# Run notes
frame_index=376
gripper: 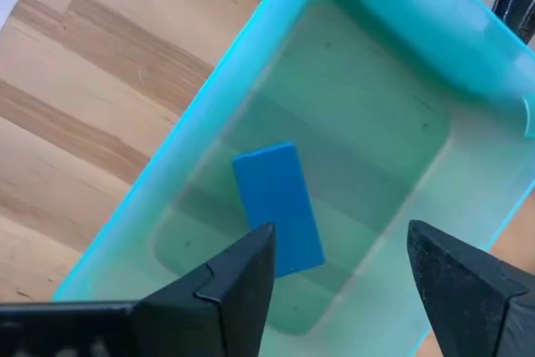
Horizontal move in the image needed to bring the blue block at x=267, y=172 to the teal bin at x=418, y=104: right.
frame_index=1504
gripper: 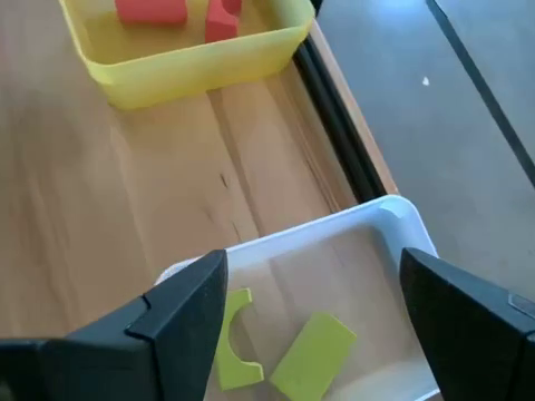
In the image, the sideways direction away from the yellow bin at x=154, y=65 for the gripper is right.
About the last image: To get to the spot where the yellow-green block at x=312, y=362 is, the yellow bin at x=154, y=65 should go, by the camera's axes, 12 centimetres to the right, 22 centimetres down and 2 centimetres back.
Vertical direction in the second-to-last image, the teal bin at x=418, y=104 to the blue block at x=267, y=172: down.
